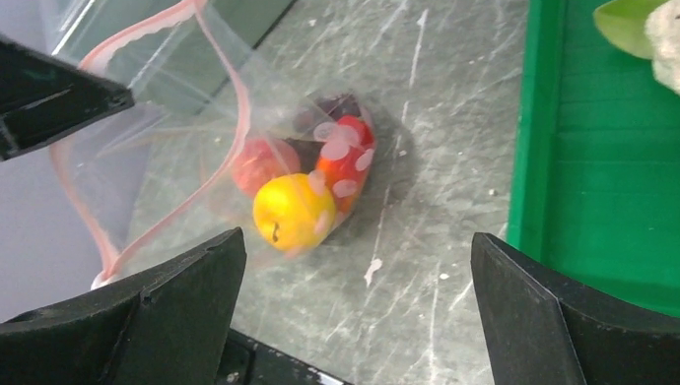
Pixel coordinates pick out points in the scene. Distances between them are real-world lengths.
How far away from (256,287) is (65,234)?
37.8 cm

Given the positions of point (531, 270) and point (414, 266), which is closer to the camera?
point (531, 270)

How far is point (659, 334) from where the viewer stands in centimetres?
5.0

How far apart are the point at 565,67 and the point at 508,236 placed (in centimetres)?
18.1

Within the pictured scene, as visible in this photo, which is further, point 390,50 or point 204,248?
point 390,50

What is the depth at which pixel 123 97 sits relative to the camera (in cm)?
30.5

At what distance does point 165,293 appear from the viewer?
9.7cm

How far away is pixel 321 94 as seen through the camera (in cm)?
56.7

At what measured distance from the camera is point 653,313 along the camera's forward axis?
7.6cm

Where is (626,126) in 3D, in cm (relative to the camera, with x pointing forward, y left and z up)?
(34.5, -24.5, 5.7)

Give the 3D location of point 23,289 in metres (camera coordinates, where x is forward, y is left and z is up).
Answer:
(0.694, 0.485, -0.150)

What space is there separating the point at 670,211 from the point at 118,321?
38.2 centimetres

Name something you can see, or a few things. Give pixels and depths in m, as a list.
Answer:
- green tray [639,200]: 0.329 m

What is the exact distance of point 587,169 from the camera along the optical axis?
35.6 cm

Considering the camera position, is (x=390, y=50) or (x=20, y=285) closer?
(x=390, y=50)

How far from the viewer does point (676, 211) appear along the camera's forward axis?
313 millimetres

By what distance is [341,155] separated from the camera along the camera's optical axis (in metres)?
0.45

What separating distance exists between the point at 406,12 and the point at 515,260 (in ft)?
1.54
